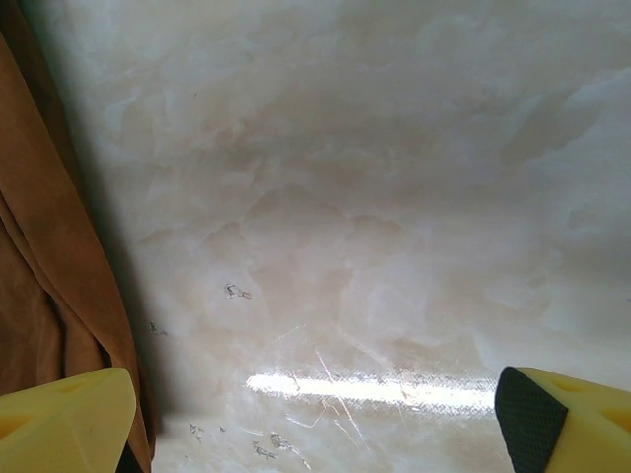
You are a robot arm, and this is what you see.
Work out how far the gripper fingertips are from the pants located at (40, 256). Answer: 15.8 centimetres.
